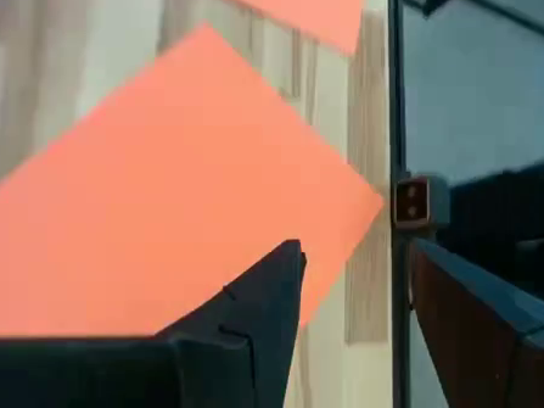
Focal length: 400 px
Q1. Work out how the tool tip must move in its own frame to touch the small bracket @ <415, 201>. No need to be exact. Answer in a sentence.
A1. Using the gripper's own axes, the move from the fingertips to the small bracket @ <415, 201> is 7 centimeters right, 8 centimeters down and 24 centimeters forward.

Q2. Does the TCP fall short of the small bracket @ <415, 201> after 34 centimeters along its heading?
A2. No

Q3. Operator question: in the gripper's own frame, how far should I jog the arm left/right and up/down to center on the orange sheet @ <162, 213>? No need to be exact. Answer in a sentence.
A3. To center the orange sheet @ <162, 213> on the tool axis, the gripper moves 13 centimeters left and 6 centimeters down.

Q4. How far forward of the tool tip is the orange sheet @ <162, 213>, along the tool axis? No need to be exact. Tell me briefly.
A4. Estimated 18 centimeters.

